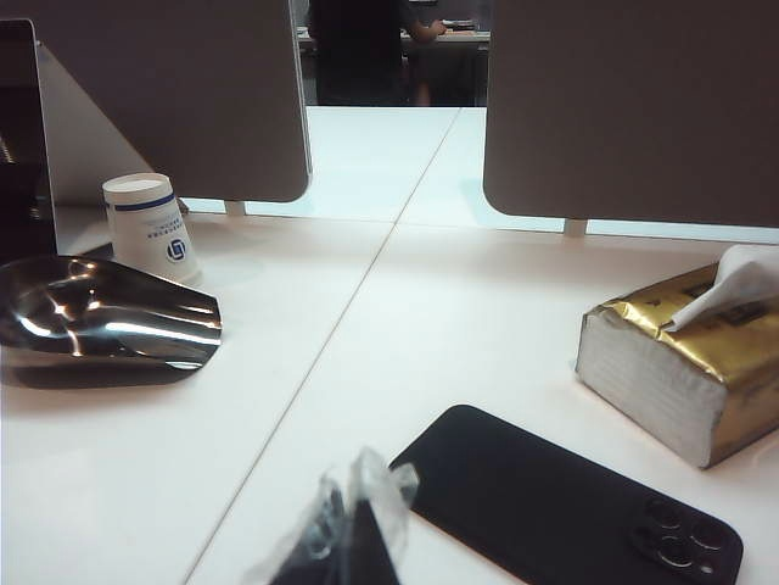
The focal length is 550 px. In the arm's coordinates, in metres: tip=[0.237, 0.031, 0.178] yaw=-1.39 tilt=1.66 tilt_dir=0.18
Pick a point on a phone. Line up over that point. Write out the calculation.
Phone: at (550, 514)
Where the gripper would land: below the image
Error right in the image ≈ 0.077 m
Error up in the image ≈ 0.132 m
Image right, in the arm's axes = (cos(yaw), sin(yaw)) = (cos(-1.39), sin(-1.39)) = (0.180, -0.984)
Image up, in the arm's axes = (-sin(yaw), cos(yaw)) = (0.984, 0.180)
Move = error right · image right + error up · image up = 0.077 · (0.180, -0.984) + 0.132 · (0.984, 0.180) = (0.144, -0.052) m
New position = tip + move = (0.237, 0.031) + (0.144, -0.052) = (0.381, -0.021) m
Distance to move = √(0.144² + (-0.052)²) = 0.153 m
Lined up before moving (within 0.02 m)? 0.153 ≥ 0.02, so no
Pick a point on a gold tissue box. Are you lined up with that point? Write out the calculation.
Gold tissue box: at (699, 384)
Where the gripper would land: below the image
Error right in the image ≈ 0.163 m
Error up in the image ≈ 0.178 m
Image right, in the arm's axes = (cos(yaw), sin(yaw)) = (cos(-1.39), sin(-1.39)) = (0.180, -0.984)
Image up, in the arm's axes = (-sin(yaw), cos(yaw)) = (0.984, 0.180)
Move = error right · image right + error up · image up = 0.163 · (0.180, -0.984) + 0.178 · (0.984, 0.180) = (0.204, -0.128) m
New position = tip + move = (0.237, 0.031) + (0.204, -0.128) = (0.441, -0.097) m
Distance to move = √(0.204² + (-0.128)²) = 0.241 m
Lined up (within 0.02 m)? 0.241 ≥ 0.02, so no
